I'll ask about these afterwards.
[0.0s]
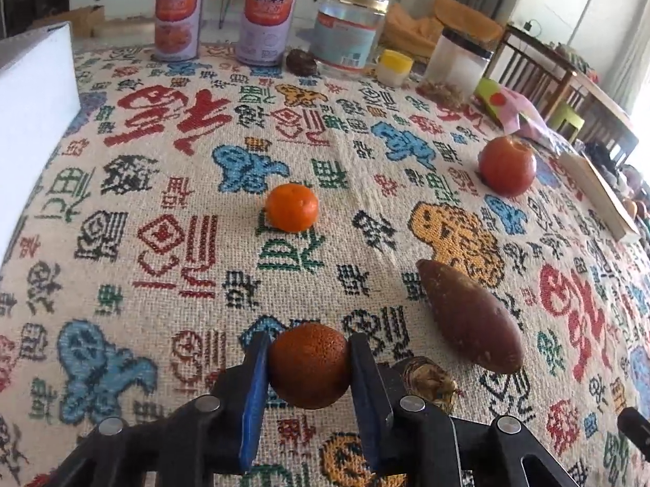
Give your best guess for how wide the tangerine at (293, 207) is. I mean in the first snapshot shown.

35 mm

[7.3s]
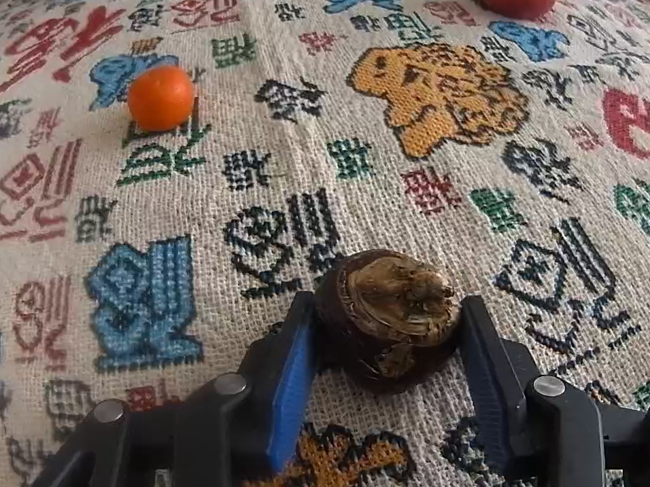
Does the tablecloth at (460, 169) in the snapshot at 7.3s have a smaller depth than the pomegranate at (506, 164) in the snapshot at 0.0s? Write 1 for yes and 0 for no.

1

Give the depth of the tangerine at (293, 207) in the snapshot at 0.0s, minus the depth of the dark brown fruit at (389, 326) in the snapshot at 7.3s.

96 mm

